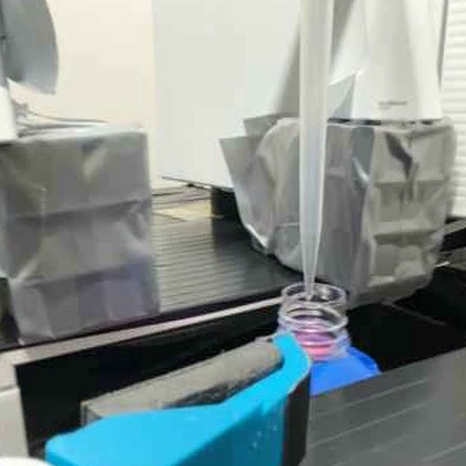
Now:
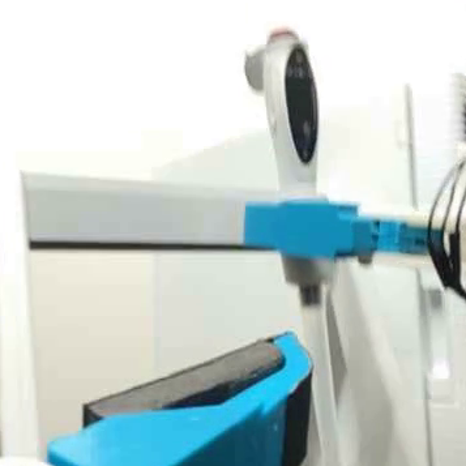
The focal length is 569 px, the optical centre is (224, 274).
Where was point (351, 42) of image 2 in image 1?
out of view
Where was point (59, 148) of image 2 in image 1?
out of view
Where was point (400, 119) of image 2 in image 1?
out of view
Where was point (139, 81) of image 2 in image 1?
out of view
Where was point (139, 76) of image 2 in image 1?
out of view
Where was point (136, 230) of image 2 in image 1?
out of view
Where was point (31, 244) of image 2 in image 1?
out of view
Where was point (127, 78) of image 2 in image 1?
out of view
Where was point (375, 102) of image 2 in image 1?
out of view
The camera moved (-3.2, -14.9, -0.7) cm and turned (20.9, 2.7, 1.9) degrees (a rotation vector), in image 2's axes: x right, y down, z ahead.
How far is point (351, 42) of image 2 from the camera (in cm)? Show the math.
Match in image 1: out of view, so can't triangulate
Depth ≈ 91.5 cm
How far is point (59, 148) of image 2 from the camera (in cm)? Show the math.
Match in image 1: out of view, so can't triangulate
Depth ≈ 98.5 cm
